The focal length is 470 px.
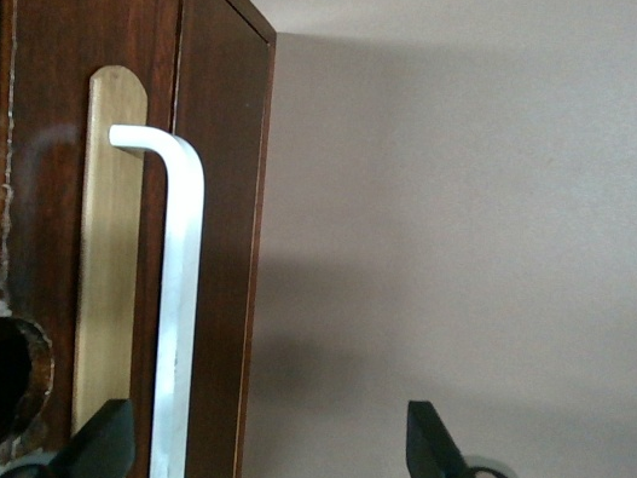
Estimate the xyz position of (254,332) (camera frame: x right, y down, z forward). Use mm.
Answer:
(-44, 64, 318)

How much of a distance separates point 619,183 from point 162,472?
0.265 m

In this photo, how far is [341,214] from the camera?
30.1cm

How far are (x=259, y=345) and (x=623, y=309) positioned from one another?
217mm

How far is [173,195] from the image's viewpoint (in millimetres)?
156

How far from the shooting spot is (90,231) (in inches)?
6.41

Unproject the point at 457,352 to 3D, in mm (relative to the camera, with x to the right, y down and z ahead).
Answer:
(83, 68, 283)

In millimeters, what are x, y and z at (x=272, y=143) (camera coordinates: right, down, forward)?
(-31, -63, 312)

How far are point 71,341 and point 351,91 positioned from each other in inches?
8.54

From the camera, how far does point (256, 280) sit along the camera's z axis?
317mm

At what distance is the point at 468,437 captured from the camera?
0.282m

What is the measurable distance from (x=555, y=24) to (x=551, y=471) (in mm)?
253

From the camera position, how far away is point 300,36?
30.6cm

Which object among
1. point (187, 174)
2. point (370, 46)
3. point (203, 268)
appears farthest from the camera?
point (370, 46)

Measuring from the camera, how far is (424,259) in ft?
0.944

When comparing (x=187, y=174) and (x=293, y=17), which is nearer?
(x=187, y=174)

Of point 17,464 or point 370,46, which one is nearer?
point 17,464

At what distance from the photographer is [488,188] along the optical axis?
27.8cm

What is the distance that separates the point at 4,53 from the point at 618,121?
11.16 inches

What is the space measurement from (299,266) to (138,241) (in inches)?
5.24

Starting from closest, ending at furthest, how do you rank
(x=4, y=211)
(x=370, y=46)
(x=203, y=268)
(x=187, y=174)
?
(x=4, y=211)
(x=187, y=174)
(x=203, y=268)
(x=370, y=46)

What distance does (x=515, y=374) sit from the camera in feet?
0.902
